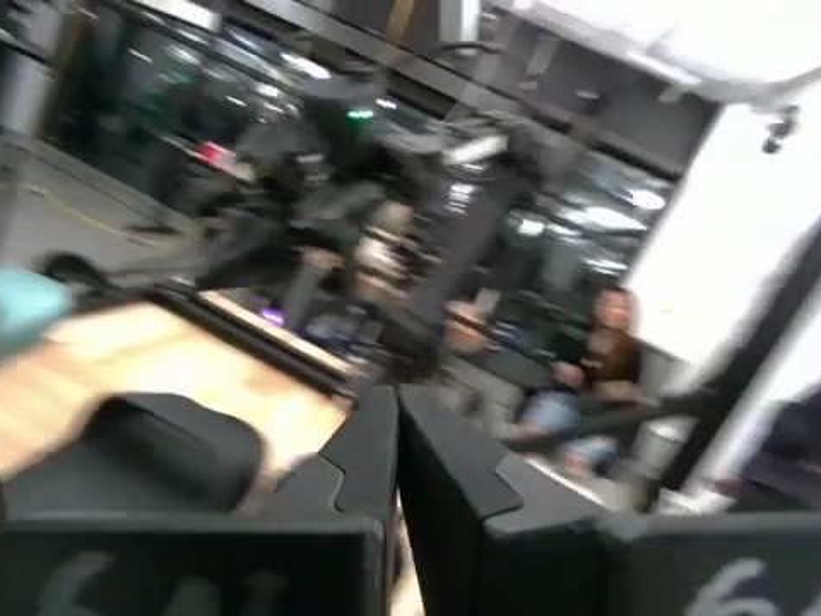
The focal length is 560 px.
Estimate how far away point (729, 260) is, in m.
3.882
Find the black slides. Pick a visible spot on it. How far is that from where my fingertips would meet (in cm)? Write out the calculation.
Where the fingertips would meet: pixel (400, 409), depth ≈ 11.0 cm
Black slides: pixel (168, 447), depth ≈ 32.6 cm
Forward = object depth - fingertip depth = 32.6 - 11.0 = 21.6 cm
Right of the fingertips ≈ -11.7 cm
Down from the fingertips ≈ 6.0 cm
Straight-line distance = sqrt(forward^2 + right^2 + down^2) = sqrt(21.6^2 + (-11.7)^2 + 6.0^2) = 25.3 cm
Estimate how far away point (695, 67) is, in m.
3.858
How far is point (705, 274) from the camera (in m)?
3.962
